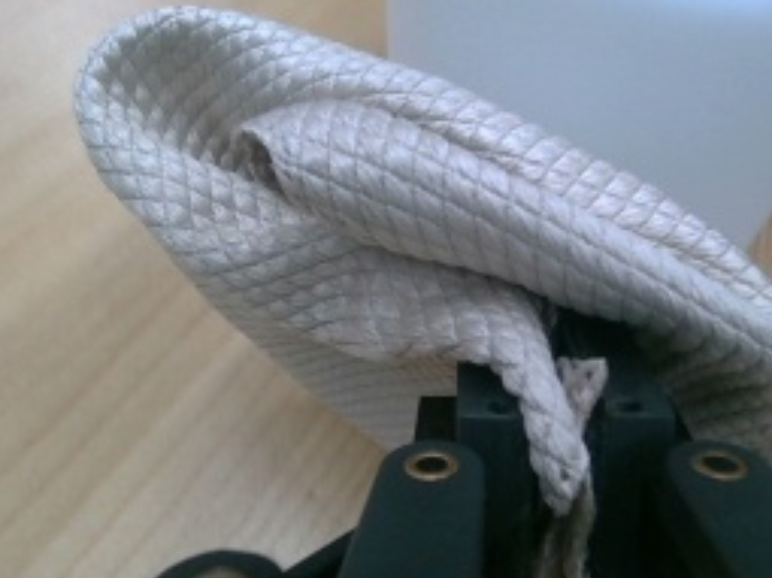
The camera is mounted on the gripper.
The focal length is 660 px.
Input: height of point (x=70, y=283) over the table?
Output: 0.0 centimeters
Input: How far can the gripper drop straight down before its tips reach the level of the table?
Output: 6.1 centimeters
